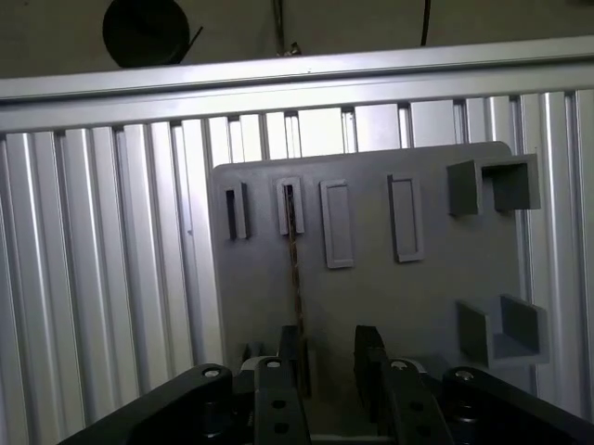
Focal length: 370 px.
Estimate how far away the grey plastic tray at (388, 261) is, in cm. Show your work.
Real span ≈ 20.7 cm
Edge pixels: (220, 304), (518, 280)
Span in the image = √((518 − 220)² + (304 − 280)²) = 299 px
Distance from the camera = focal length × real span / span in the image = 370 × 20.7 / 299 = 25.6 cm
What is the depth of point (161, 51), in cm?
102.1
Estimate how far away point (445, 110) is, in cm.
25.5
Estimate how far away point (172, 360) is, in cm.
25.7
